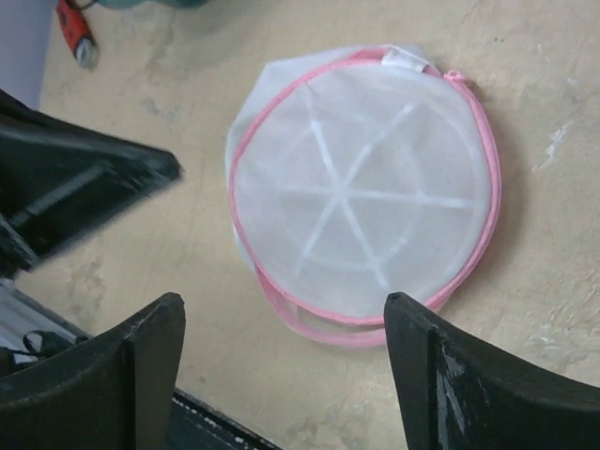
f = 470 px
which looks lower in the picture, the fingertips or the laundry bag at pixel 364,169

the fingertips

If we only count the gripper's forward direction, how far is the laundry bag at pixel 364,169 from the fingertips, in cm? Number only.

12.0

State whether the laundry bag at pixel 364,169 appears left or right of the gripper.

right

